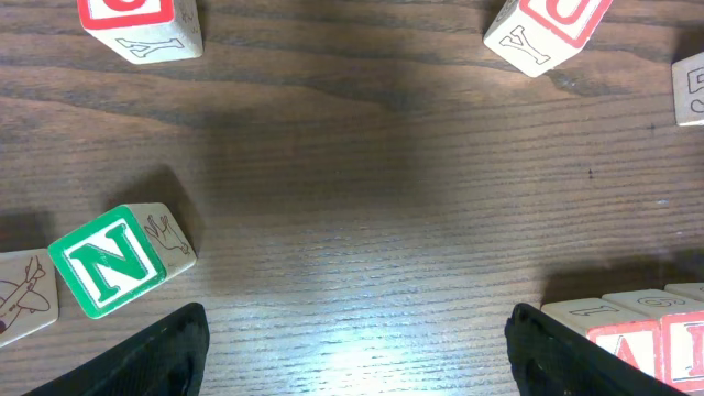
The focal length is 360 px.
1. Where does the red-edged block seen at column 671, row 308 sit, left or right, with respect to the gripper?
right
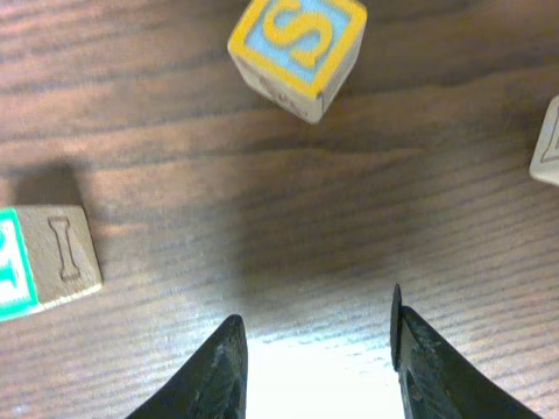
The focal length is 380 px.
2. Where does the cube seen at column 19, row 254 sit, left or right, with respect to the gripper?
left
